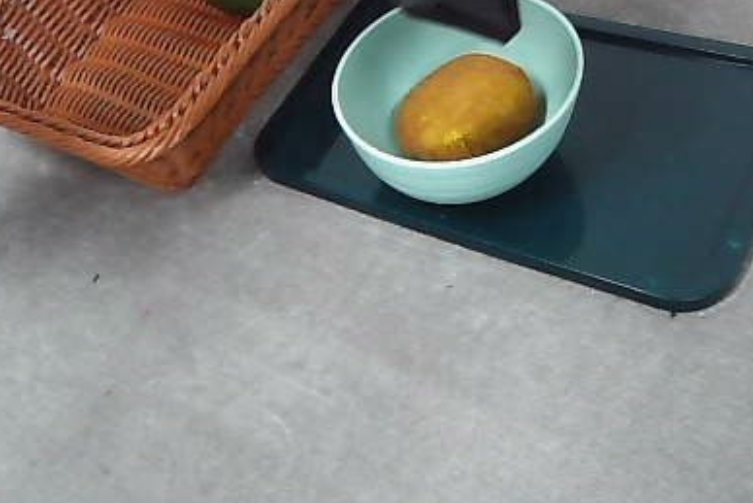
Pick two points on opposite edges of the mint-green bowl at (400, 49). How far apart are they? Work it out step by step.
Physical span ≈ 11.3 cm
Opposite edges: (338, 118), (577, 88)
Span in pixels = √((577 - 338)² + (118 - 88)²) = 241 px
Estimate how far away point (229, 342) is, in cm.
44.6
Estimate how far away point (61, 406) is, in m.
0.449
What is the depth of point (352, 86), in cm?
44.0
